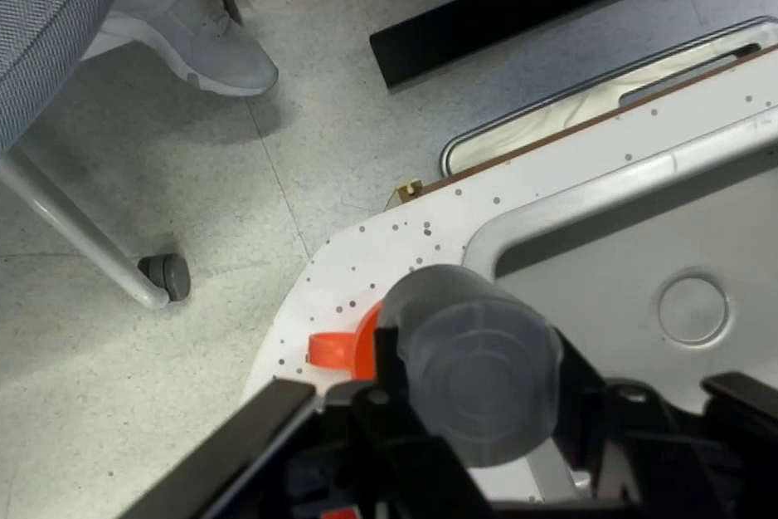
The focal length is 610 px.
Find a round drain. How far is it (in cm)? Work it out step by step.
Location: (691, 300)
Edge pixels: (658, 310), (726, 310)
Apparent span = 726 − 658 = 68 px
Physical span ≈ 3.8 cm
Depth = focal length × physical span ÷ apparent span = 610 × 3.8 ÷ 68 = 34.1 cm
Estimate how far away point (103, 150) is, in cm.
83.1
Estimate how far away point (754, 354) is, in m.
0.343
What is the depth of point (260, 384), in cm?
28.0
